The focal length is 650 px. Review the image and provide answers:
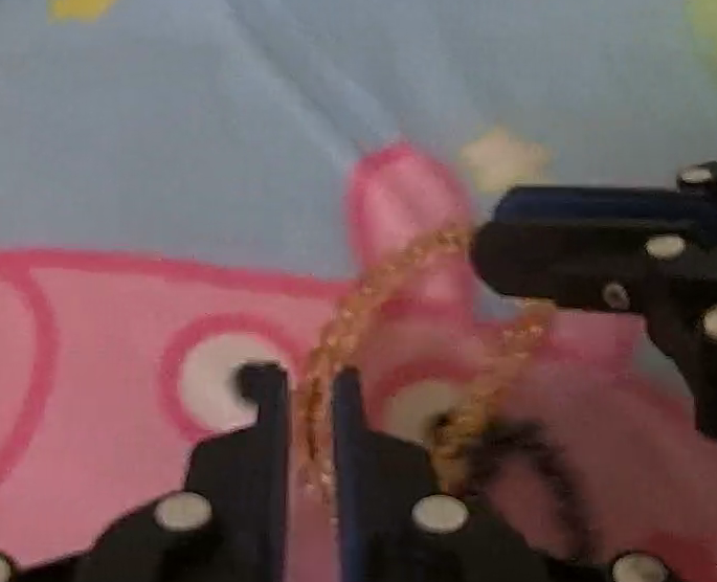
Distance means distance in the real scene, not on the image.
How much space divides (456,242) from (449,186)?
21 mm

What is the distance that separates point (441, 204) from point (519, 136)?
0.043 metres

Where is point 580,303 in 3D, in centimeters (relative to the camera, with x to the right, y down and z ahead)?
(4.5, 0.3, 12.6)

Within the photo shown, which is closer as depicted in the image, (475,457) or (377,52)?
(475,457)

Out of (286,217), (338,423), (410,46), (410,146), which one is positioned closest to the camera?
(338,423)

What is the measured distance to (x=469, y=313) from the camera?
0.162m

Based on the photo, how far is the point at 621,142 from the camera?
20.7 centimetres

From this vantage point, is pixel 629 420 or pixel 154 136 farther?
pixel 154 136

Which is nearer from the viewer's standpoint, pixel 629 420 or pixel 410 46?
pixel 629 420

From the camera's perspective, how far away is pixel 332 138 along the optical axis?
185 millimetres

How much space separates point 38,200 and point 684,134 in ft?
0.725

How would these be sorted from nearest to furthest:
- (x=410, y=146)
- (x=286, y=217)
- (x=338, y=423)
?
(x=338, y=423) < (x=286, y=217) < (x=410, y=146)

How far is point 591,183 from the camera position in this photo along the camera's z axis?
0.637 ft

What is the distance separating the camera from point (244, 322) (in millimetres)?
151

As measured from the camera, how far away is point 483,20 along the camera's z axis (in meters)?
0.230

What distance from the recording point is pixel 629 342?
165 mm

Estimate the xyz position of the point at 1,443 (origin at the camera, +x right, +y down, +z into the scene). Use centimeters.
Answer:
(-7.8, 3.5, 12.5)

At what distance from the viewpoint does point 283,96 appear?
191 mm

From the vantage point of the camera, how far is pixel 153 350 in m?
0.144

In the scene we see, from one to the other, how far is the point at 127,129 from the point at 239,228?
4.9 centimetres

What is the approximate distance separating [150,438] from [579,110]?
0.174m

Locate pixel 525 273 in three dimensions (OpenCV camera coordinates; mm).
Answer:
(37, -3, 139)
